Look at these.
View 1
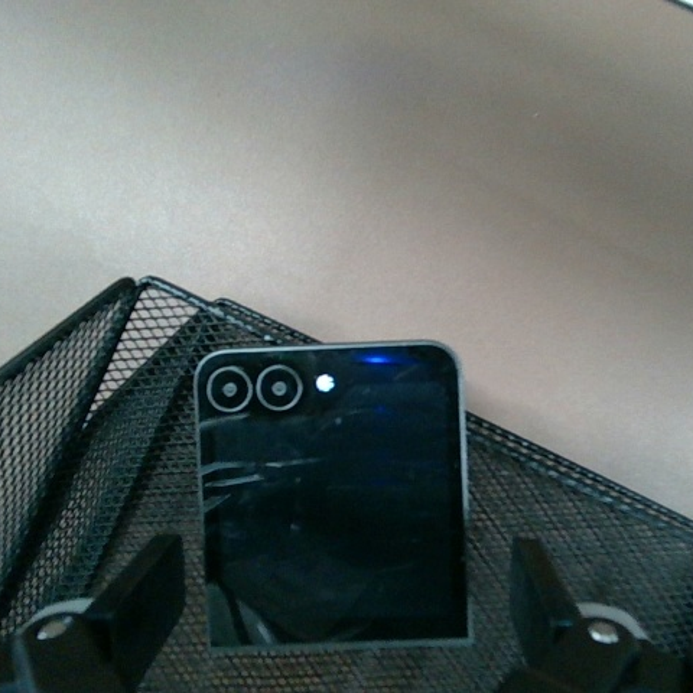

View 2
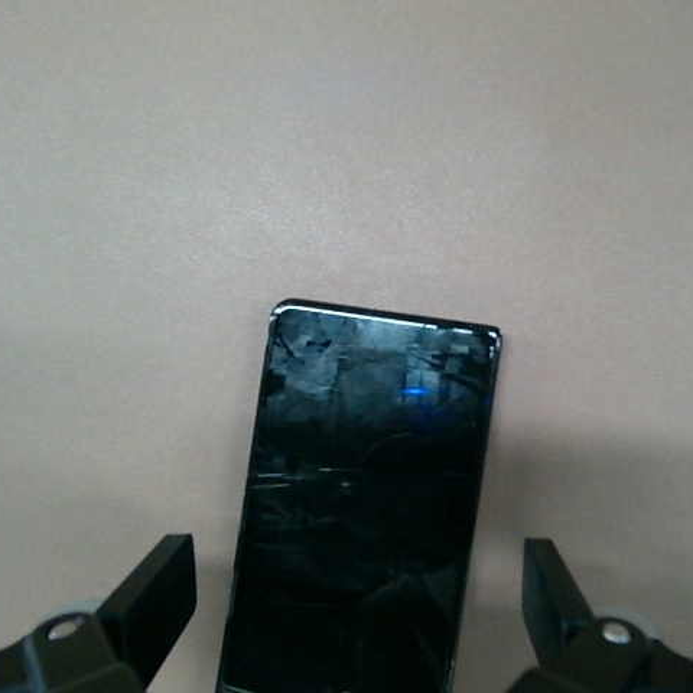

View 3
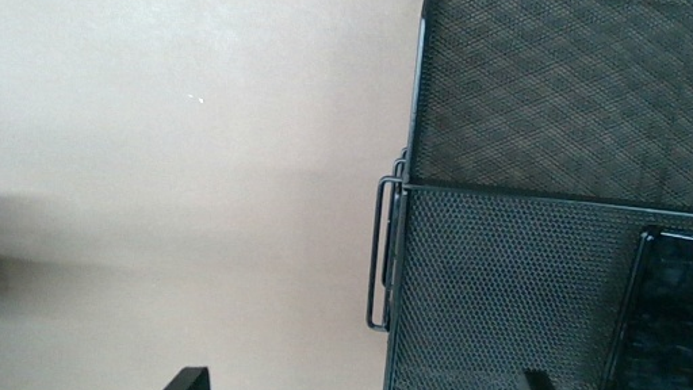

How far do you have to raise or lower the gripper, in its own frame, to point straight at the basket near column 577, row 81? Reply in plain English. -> According to the wrist camera, the basket near column 577, row 81 sits relative to the claw's center line at 4.6in up.
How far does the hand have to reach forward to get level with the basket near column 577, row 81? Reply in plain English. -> Along the gripper's pointing direction, the basket near column 577, row 81 lies ahead of the fingertips by 9.6in.
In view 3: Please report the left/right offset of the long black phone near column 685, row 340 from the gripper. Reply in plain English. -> Centering the tool tip on the long black phone near column 685, row 340 calls for a sideways translation of 6.6in right.
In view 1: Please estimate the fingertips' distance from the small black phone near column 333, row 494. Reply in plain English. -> The small black phone near column 333, row 494 sits 0.9in from the gripper's fingertips.
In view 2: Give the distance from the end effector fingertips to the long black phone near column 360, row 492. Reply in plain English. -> Distance from the claw tips to the long black phone near column 360, row 492 is estimated at 0.7in.
